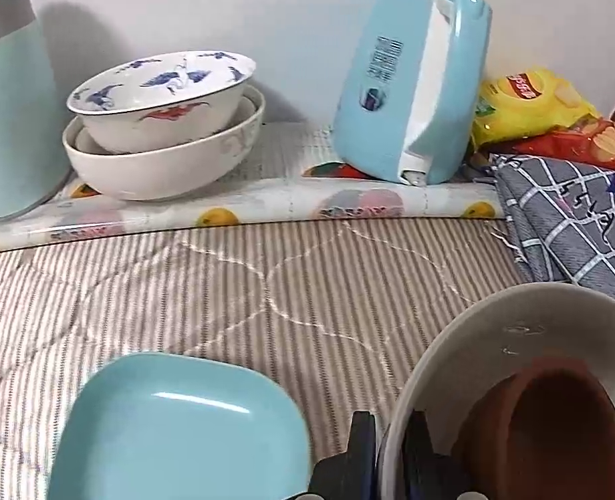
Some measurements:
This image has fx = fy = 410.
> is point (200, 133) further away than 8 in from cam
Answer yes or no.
Yes.
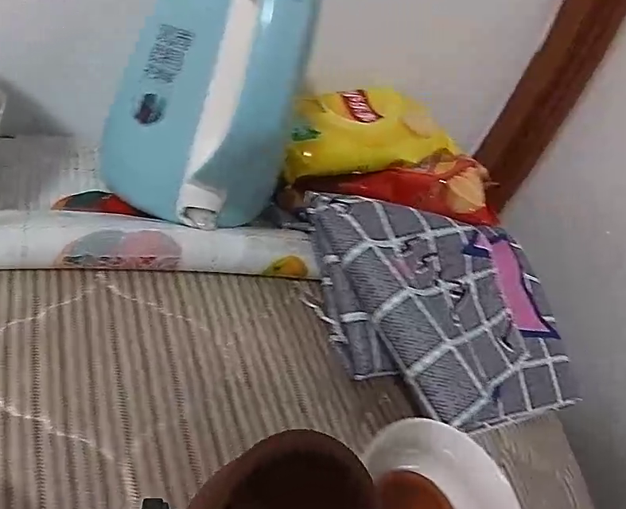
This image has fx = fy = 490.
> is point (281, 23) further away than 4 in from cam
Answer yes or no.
Yes.
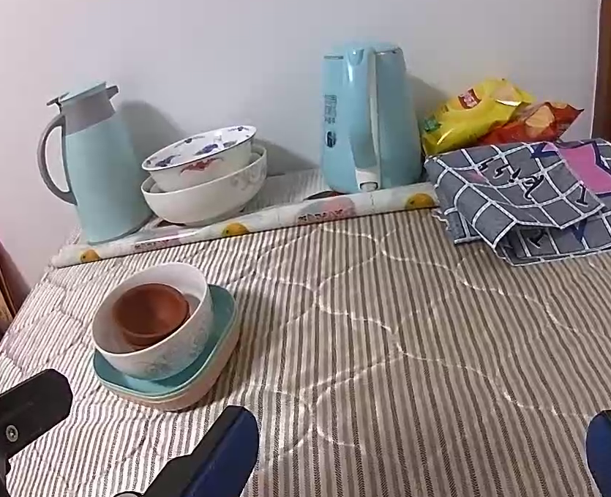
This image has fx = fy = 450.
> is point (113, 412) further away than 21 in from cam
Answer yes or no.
No.
